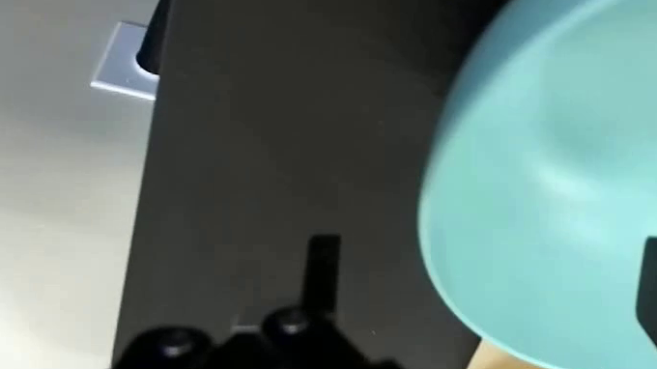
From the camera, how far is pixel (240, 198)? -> Around 28.4 centimetres
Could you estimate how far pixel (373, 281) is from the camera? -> Around 31.6 centimetres
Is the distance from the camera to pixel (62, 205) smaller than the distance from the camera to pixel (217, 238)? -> No
